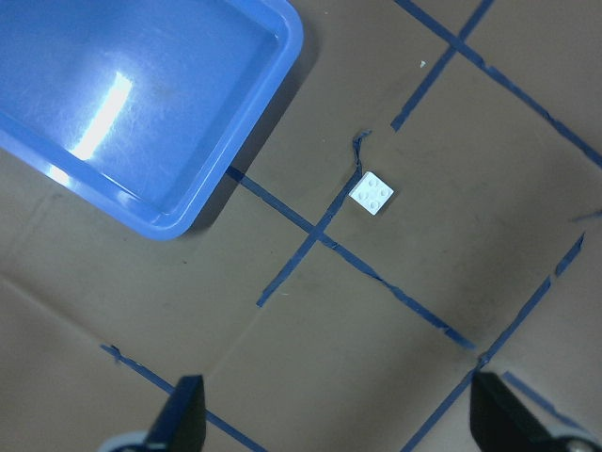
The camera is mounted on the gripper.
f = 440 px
In the photo, the white block near (371, 192) is found to the right of the gripper.
Depth-wise, along the approach, the blue tray near (133, 99) lies in front of the fingers by 30.3 cm.
Depth aside, aligning with the blue tray near (133, 99) needs a move of 18.6 cm to the left and 15.4 cm up.
In gripper coordinates, the vertical delta from the gripper's pointing axis to the white block near (371, 192) is 6.0 cm up.
